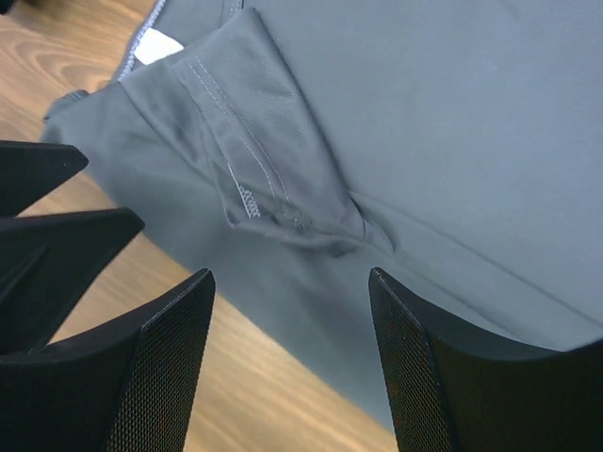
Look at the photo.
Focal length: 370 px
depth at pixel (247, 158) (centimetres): 22.4
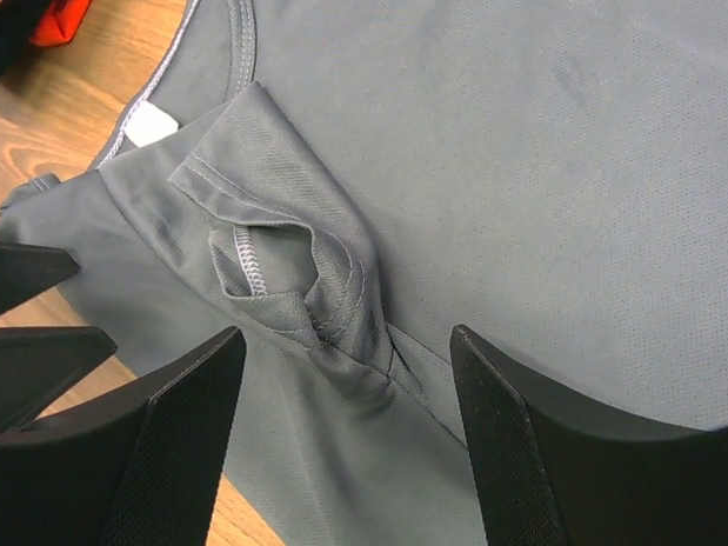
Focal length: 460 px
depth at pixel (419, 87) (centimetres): 20.0
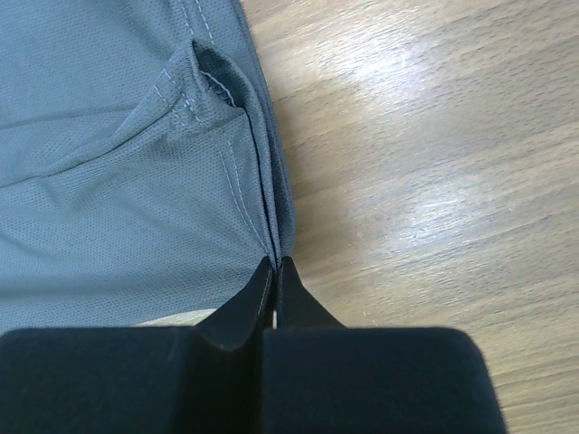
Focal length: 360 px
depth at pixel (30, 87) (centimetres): 15.2
